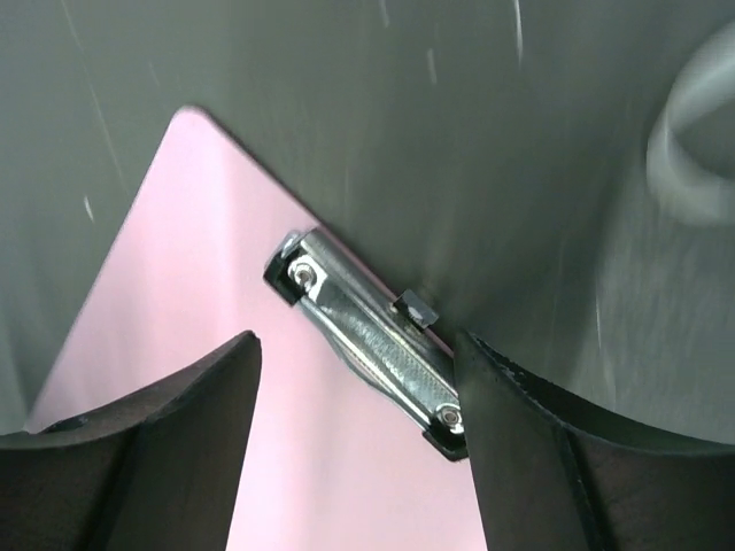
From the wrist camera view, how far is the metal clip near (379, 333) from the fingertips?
10 mm.
